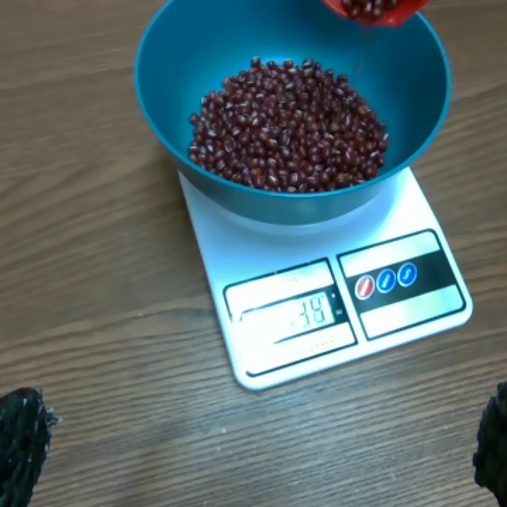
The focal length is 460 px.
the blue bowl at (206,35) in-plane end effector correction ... 4.1 cm to the left, 6.9 cm up.
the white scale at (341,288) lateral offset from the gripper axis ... 4.3 cm to the right.
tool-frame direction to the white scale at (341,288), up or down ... Down.
